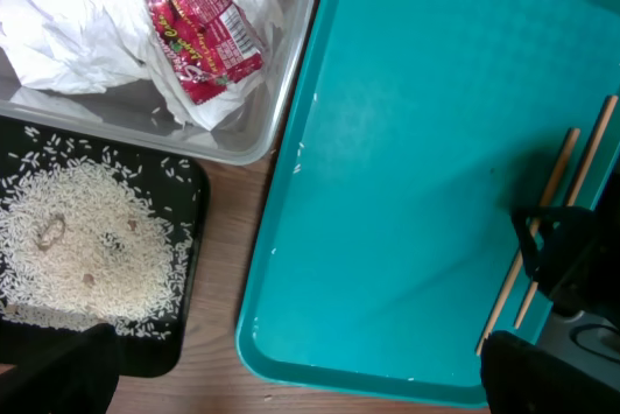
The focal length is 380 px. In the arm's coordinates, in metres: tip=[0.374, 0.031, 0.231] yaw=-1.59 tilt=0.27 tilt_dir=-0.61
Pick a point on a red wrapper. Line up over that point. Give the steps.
Red wrapper: at (203, 42)
Spot straight below the gripper: (259, 188)
Offset right in the picture ~ -0.038 m
Offset up in the picture ~ 0.108 m
Picture right, in the arm's axes = (cos(yaw), sin(yaw)) = (cos(-1.59), sin(-1.59)) = (-0.019, -1.000)
Picture up, in the arm's axes = (-sin(yaw), cos(yaw)) = (1.000, -0.019)
Move = offset right * picture right + offset up * picture up = -0.038 * (-0.019, -1.000) + 0.108 * (1.000, -0.019) = (0.109, 0.036) m
New position = tip + move = (0.374, 0.031) + (0.109, 0.036) = (0.483, 0.067) m
Distance to move = sqrt(0.109**2 + 0.036**2) = 0.115 m
Lined up before moving (within 0.02 m)? 0.115 >= 0.02, so no
